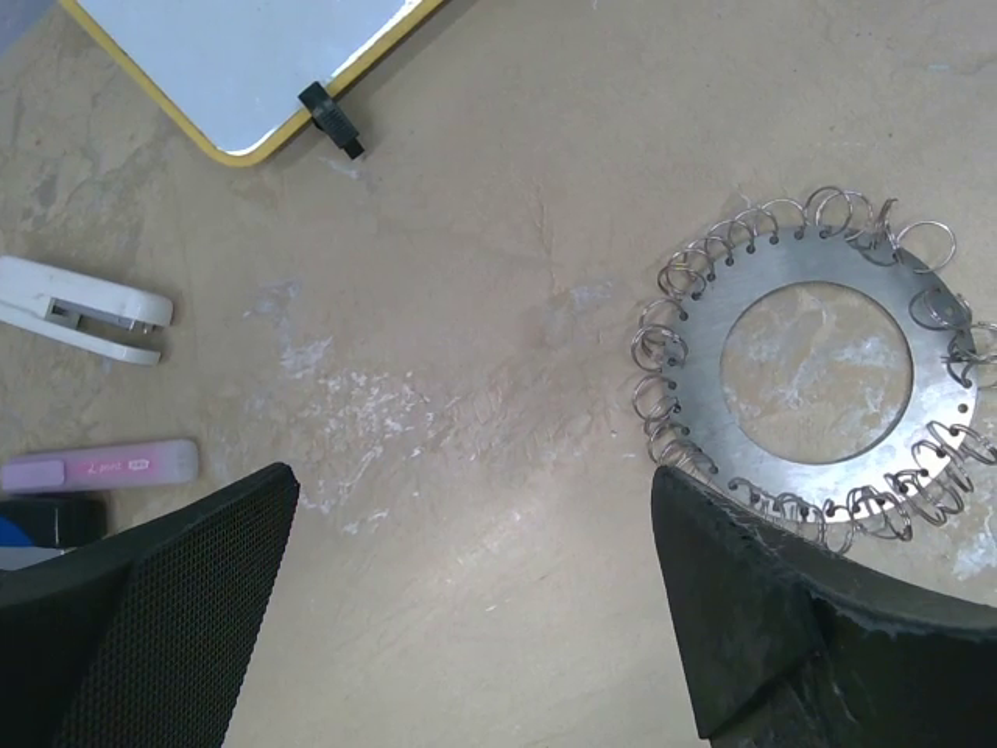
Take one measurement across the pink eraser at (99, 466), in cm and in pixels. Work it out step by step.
Real size ~ 2.3 cm
Edges: (98, 448), (101, 490)
Apparent size = sqrt((101 - 98)**2 + (490 - 448)**2) = 42 px
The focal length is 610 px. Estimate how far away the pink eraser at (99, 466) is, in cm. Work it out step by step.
Distance from the camera = focal length * real size / apparent size = 610 * 2.3 / 42 = 33.4 cm
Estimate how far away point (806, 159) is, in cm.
29.2
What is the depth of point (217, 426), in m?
0.34
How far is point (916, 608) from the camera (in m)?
0.07
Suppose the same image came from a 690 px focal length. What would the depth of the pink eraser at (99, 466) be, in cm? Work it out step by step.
Distance from the camera = focal length * real size / apparent size = 690 * 2.3 / 42 = 37.8 cm
